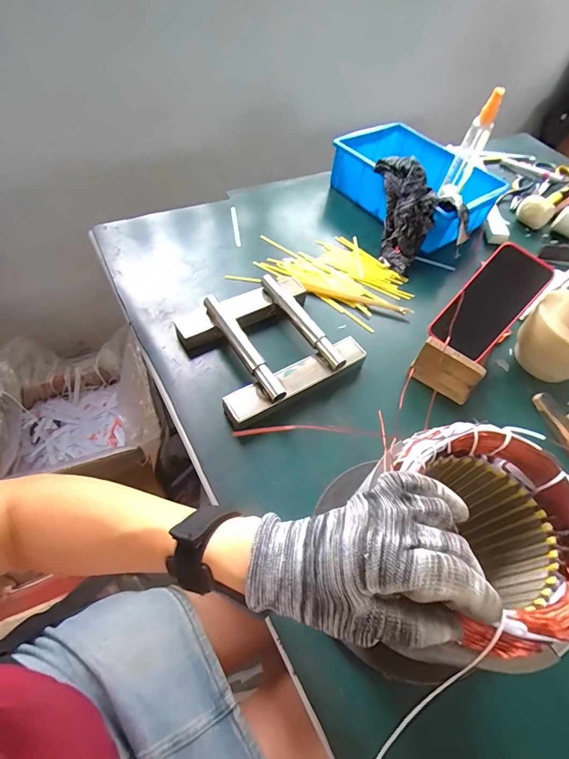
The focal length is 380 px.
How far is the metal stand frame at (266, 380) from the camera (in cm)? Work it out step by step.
Endpoints: (224, 413), (358, 343)
Physical size: about 20.2 cm
Size in the image = sqrt((358 - 224)^2 + (413 - 343)^2) = 151 px
Depth = focal length * physical size / size in the image = 380 * 20.2 / 151 = 50.8 cm
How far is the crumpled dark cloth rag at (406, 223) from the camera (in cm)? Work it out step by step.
Endpoints: (396, 156), (403, 275)
Physical size: about 20.8 cm
Size in the image = sqrt((403 - 396)^2 + (275 - 156)^2) = 119 px
Depth = focal length * physical size / size in the image = 380 * 20.8 / 119 = 66.4 cm
